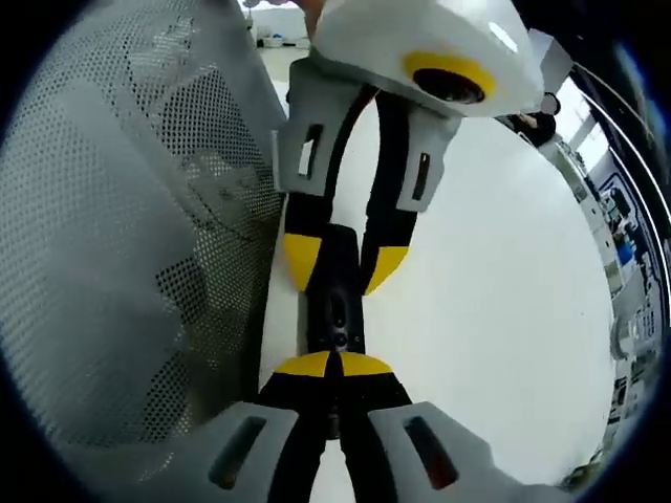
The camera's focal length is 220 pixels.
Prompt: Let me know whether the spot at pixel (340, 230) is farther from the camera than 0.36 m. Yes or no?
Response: No

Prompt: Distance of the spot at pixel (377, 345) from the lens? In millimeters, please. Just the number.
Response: 146

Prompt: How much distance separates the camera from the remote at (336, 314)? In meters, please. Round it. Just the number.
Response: 0.13

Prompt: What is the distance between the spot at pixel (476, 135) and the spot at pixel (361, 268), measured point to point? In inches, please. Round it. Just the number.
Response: 18

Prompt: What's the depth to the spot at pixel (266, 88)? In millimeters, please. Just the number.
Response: 163

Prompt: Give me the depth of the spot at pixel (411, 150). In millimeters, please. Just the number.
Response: 98

